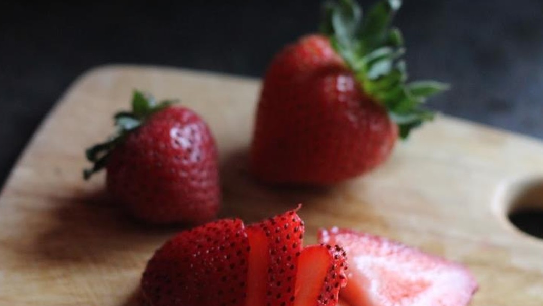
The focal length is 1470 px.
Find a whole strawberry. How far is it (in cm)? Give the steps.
Pixel: (337, 99)
Endpoints: (272, 183), (401, 2)
Size in pixels = sqrt((401 - 272)^2 + (183 - 2)^2) = 222 px
Real size ≈ 5.3 cm
Distance = focal length * real size / size in pixels = 1470 * 5.3 / 222 = 35.1 cm
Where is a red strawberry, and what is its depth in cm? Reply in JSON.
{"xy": [247, 293], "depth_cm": 31.2}
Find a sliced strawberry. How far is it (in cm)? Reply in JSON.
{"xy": [401, 288], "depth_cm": 32.9}
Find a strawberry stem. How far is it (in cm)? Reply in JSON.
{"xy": [378, 57], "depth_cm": 35.1}
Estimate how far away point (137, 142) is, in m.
0.34
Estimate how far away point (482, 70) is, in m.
0.43
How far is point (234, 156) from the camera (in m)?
0.38
